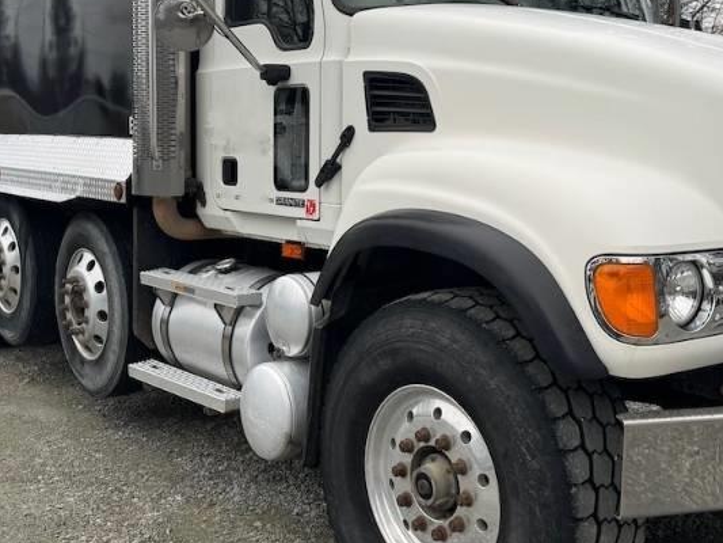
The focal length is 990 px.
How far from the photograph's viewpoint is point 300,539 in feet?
13.3

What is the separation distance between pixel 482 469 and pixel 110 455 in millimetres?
2661

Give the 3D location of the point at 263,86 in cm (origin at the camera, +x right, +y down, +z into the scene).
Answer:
(-41, -79, 424)

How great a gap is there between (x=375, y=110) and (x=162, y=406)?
290 centimetres

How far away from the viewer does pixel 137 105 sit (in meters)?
4.77

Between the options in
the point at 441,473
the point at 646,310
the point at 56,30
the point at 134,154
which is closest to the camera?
the point at 646,310

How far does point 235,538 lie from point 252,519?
19 cm

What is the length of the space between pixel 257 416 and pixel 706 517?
6.32ft

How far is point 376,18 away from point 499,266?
50.5 inches

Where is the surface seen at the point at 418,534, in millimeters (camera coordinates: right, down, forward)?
(187, 834, 3237)

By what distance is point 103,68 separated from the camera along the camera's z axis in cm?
536

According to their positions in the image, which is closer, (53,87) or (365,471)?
(365,471)

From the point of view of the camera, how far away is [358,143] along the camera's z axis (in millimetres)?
3708

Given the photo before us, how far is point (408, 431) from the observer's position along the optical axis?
3220 millimetres

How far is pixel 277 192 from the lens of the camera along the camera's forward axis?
4.22 m

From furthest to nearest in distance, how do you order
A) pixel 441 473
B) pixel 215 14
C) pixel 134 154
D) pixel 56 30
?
pixel 56 30
pixel 134 154
pixel 215 14
pixel 441 473

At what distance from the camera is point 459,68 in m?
3.33

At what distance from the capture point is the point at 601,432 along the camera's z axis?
2.76 m

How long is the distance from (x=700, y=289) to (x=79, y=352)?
154 inches

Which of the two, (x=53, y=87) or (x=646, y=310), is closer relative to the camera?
(x=646, y=310)

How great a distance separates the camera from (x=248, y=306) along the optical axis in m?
4.35

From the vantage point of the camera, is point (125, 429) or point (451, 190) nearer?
point (451, 190)

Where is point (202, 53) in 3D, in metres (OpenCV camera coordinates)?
(-0.75, -1.04, 4.78)
